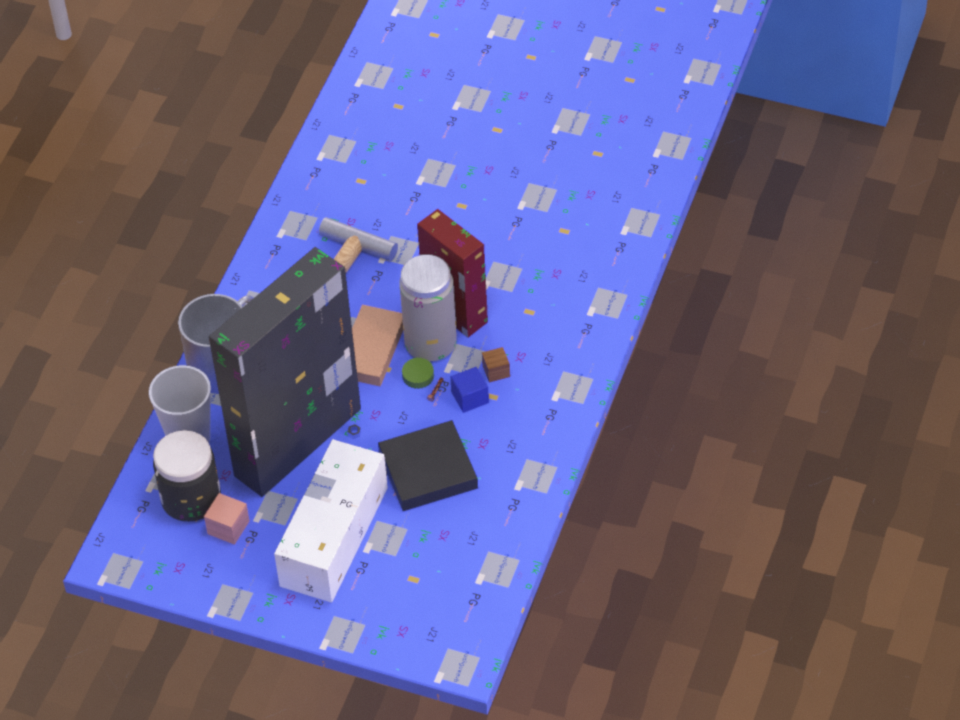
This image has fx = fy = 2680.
[INFO] camera-nearest of the point at (874, 398) and the box at (287, 371): the box at (287, 371)
[INFO] closer: the point at (787, 269) or the cup at (182, 400): the cup at (182, 400)
[INFO] depth of the point at (398, 327): 3.59 meters
